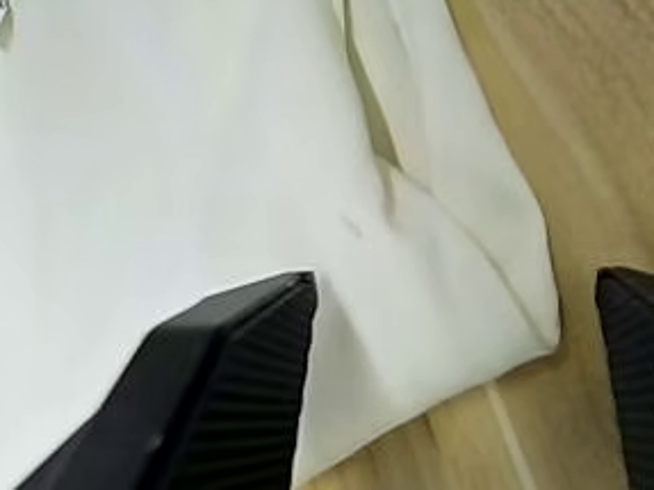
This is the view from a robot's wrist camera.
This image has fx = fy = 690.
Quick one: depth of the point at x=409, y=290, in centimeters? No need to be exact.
11 centimeters
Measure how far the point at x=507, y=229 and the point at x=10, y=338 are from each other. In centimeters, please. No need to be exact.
15 centimeters
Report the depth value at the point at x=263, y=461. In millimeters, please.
82 millimeters
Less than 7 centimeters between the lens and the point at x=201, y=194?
Nope
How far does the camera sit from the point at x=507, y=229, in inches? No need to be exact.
4 inches
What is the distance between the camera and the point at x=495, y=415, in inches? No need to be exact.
4 inches
